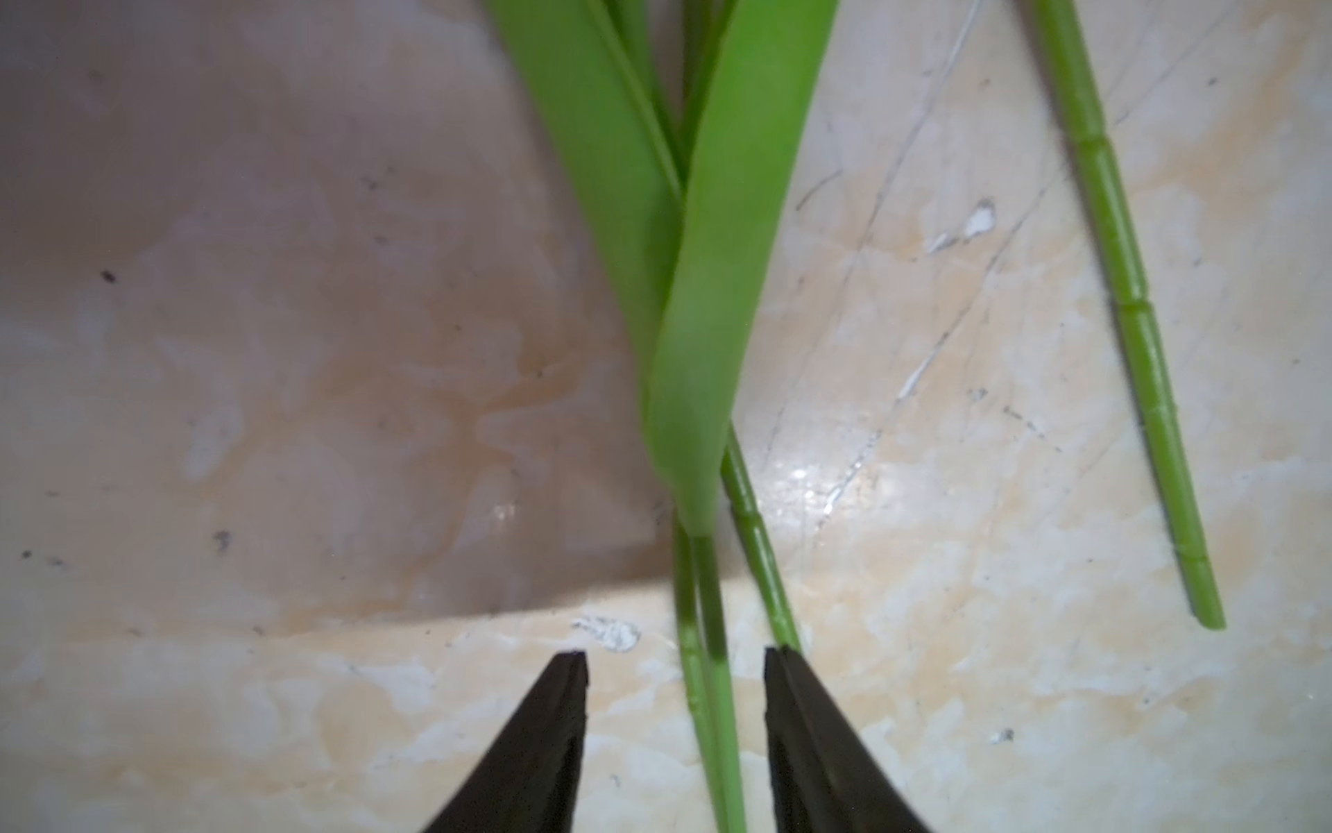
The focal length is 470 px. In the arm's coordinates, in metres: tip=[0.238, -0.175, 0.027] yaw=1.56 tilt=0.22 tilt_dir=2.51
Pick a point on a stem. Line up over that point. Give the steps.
Stem: at (1056, 30)
Spot straight below the gripper: (662, 604)
Gap right in the image ≈ 0.075 m
Gap up in the image ≈ 0.114 m
Image right, in the arm's axes = (cos(yaw), sin(yaw)) = (cos(1.56), sin(1.56)) = (0.011, 1.000)
Image up, in the arm's axes = (-sin(yaw), cos(yaw)) = (-1.000, 0.011)
Move = gap right · image right + gap up · image up = 0.075 · (0.011, 1.000) + 0.114 · (-1.000, 0.011) = (-0.113, 0.076) m
New position = tip + move = (0.238, -0.175) + (-0.113, 0.076) = (0.125, -0.099) m
Distance to move = √((-0.113)² + 0.076²) = 0.136 m
Lined up before moving (within 0.02 m)? 0.136 ≥ 0.02, so no
